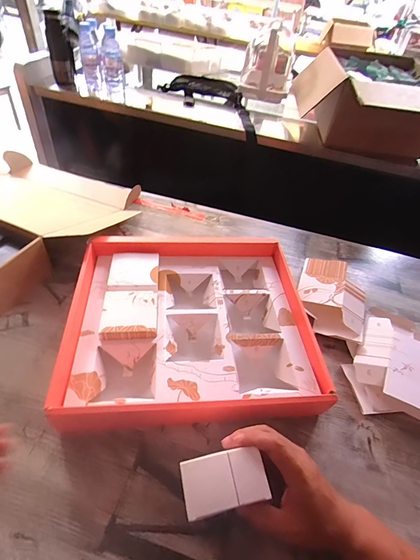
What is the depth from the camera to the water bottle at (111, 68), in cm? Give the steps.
Opposite edges: (106, 24), (117, 102)
Physical size parallel to the image plane ~ 26.7 cm
Apparent size = sqrt((117 - 106)**2 + (102 - 24)**2) = 79 px
Focal length ~ 320 px
Depth = focal length * physical size / apparent size = 320 * 26.7 / 79 = 108.2 cm
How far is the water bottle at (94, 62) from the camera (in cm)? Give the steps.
Opposite edges: (85, 20), (96, 96)
Physical size parallel to the image plane ~ 25.7 cm
Apparent size = sqrt((96 - 85)**2 + (96 - 20)**2) = 77 px
Depth = focal length * physical size / apparent size = 320 * 25.7 / 77 = 106.8 cm
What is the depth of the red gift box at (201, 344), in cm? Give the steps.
Opposite edges: (45, 400), (337, 398)
Physical size parallel to the image plane ~ 49.1 cm
Apparent size = sqrt((337 - 45)**2 + (400 - 398)**2) = 292 px
Depth = focal length * physical size / apparent size = 320 * 49.1 / 292 = 53.8 cm
